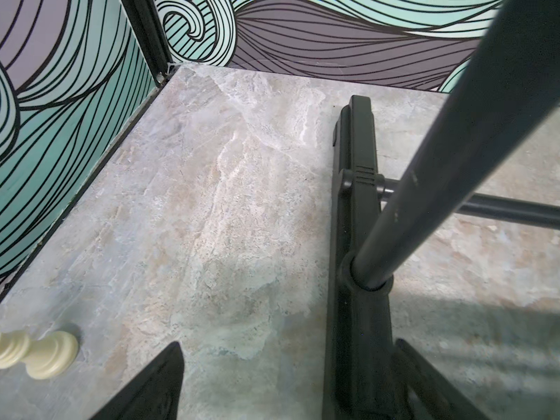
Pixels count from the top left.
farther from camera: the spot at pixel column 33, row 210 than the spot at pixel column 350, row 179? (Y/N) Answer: Y
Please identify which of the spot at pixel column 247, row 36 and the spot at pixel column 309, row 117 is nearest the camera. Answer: The spot at pixel column 309, row 117
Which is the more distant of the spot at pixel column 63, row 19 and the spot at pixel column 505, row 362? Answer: The spot at pixel column 63, row 19
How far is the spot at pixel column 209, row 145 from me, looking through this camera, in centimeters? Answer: 27.2 cm
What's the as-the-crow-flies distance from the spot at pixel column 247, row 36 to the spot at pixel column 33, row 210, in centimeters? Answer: 34.1 cm
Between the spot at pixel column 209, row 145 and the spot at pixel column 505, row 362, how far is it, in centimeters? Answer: 31.1 cm
